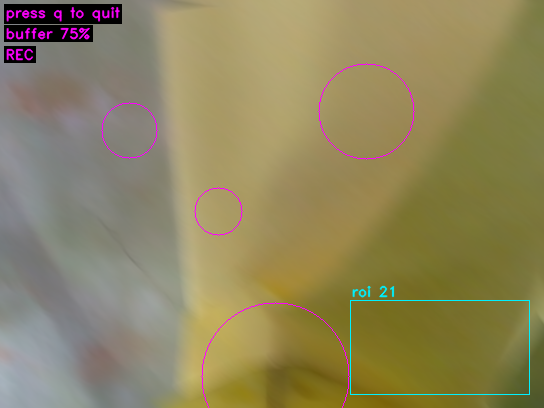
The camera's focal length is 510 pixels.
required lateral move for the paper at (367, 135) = right
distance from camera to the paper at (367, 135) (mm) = 66
